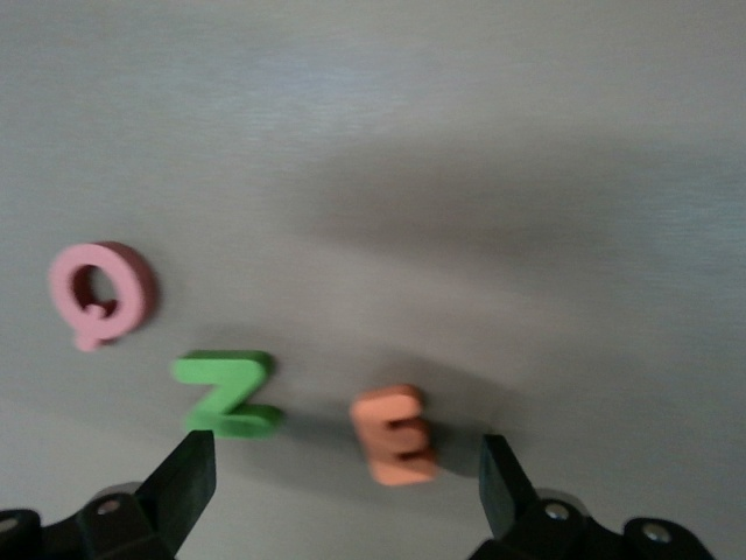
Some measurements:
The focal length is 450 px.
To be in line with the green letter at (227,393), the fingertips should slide 4 centimetres left.
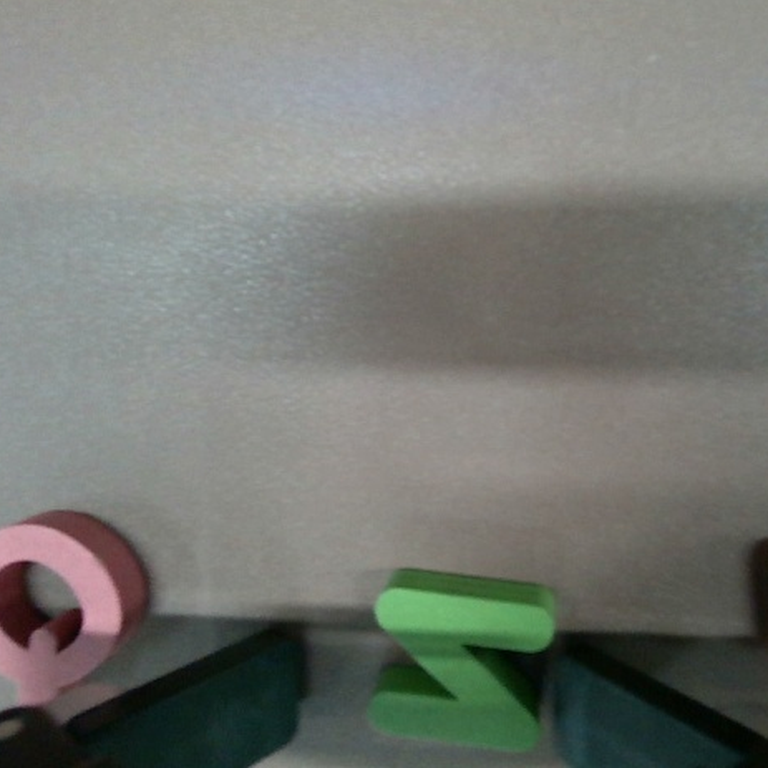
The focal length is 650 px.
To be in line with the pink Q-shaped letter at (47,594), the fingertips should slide 7 centimetres left.
